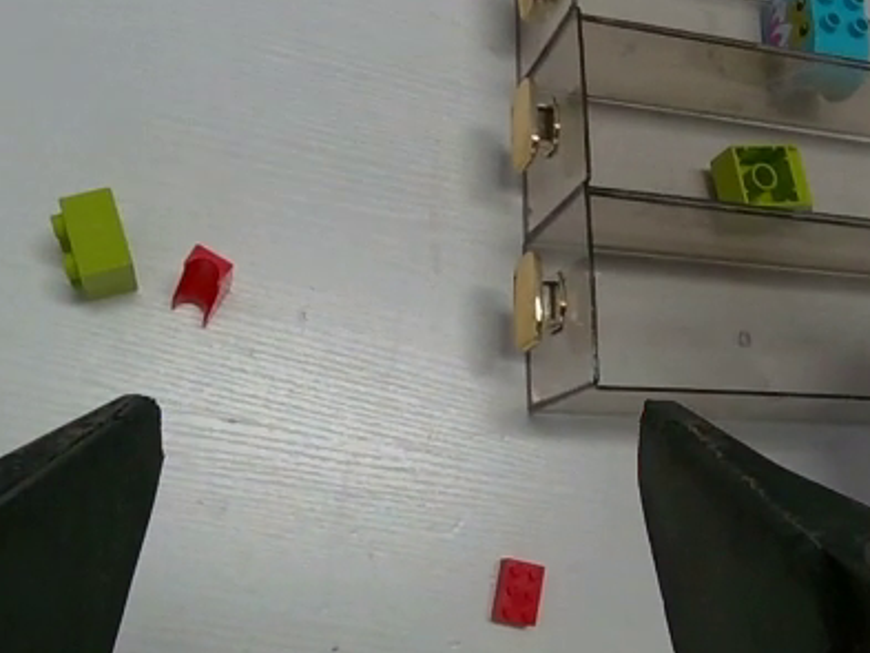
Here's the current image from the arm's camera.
Prompt: To get the yellow-green brick at column 94, row 244 sliding away from the cyan lego at column 820, row 14, which side of it do I hit, right or left, camera view?
Response: Right.

Prompt: If you extend the line from the yellow-green brick at column 94, row 244 through the cyan lego at column 820, row 14 beyond the cyan lego at column 820, row 14, does it keep heading right or left horizontally?
Response: Right.

Prompt: Reading the image from its top edge downward, does the yellow-green brick at column 94, row 244 come after the flat red lego at column 514, row 594?
Response: No.

